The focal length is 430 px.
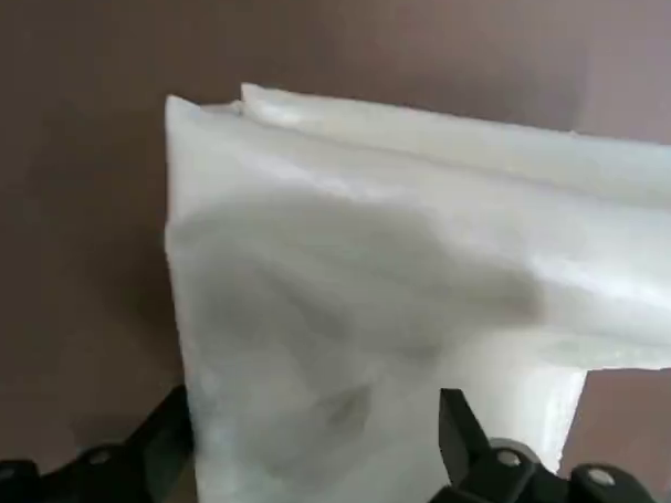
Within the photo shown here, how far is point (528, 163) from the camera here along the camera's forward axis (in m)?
0.156

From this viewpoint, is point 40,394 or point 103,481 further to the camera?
point 40,394

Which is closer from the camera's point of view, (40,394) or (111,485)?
(111,485)

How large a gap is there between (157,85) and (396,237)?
8.3 centimetres

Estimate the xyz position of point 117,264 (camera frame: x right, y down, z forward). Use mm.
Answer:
(-60, 4, 118)

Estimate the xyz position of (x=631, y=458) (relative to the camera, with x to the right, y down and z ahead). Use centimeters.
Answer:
(26.8, 18.7, 37.8)

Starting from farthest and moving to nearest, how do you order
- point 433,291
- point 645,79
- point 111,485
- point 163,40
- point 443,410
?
1. point 645,79
2. point 433,291
3. point 443,410
4. point 163,40
5. point 111,485

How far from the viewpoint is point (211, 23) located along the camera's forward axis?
11.2 centimetres

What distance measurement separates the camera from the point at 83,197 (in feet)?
0.358

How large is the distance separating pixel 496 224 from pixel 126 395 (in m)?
0.134

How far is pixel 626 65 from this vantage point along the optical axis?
20.3cm

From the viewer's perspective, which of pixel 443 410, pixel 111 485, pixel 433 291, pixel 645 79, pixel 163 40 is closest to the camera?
pixel 111 485

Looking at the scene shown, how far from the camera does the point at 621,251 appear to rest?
16.0 cm

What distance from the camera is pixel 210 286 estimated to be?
133mm

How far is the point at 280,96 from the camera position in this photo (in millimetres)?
125

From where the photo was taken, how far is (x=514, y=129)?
15.4 centimetres

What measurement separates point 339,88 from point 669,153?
0.135 m

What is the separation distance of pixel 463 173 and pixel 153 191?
0.099 meters

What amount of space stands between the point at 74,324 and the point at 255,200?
60 millimetres

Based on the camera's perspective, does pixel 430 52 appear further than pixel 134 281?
Yes

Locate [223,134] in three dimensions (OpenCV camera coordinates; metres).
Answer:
(-0.032, -0.033, 0.122)

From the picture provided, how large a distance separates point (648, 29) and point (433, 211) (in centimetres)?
15.9

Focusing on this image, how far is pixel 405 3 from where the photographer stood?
0.137 meters
